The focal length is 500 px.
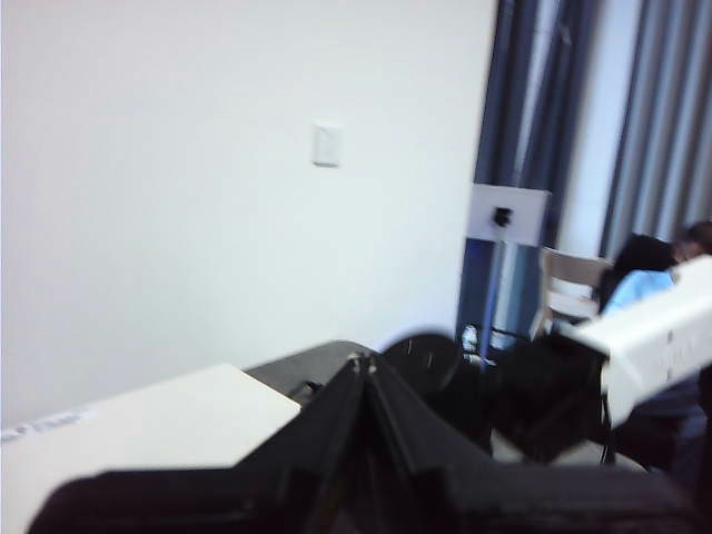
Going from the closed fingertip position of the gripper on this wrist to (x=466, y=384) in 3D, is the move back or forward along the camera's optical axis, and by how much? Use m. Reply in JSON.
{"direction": "forward", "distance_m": 0.197}

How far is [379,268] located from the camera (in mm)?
1469

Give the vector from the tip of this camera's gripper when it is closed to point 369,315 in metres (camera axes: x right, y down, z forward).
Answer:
(0.015, 0.111, 1.372)

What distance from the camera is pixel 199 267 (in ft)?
3.214

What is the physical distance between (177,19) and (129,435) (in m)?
0.651

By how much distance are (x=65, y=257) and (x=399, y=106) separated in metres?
0.894

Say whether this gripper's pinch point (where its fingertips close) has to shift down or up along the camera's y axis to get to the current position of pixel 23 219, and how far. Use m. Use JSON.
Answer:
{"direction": "up", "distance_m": 0.099}

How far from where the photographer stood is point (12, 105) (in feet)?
2.226

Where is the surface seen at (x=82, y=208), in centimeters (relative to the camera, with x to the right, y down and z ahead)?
(-43.4, -9.2, 78.3)

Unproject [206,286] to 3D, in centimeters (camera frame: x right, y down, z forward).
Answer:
(-31.4, 3.7, 100.4)

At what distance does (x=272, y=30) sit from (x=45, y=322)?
25.59 inches

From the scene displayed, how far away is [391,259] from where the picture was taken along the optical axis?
150.4 centimetres

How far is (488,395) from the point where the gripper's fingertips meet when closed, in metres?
0.226

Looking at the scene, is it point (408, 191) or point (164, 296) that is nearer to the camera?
point (164, 296)

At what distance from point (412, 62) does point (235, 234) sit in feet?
2.252

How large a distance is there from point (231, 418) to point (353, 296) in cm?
84.6

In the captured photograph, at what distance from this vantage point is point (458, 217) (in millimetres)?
1764

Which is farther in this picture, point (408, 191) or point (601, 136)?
point (601, 136)

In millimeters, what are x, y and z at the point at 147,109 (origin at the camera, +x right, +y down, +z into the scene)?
(-351, -257, 822)

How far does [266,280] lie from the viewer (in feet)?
3.717

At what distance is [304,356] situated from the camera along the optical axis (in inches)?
49.86

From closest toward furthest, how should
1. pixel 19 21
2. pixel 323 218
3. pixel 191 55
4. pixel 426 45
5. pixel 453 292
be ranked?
1. pixel 19 21
2. pixel 191 55
3. pixel 323 218
4. pixel 426 45
5. pixel 453 292

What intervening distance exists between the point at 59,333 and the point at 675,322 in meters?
0.836

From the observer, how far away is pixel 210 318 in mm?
1037

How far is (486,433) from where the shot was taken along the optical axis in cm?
32.1

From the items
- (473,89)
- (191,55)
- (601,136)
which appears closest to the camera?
(191,55)

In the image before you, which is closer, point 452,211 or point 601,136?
point 452,211
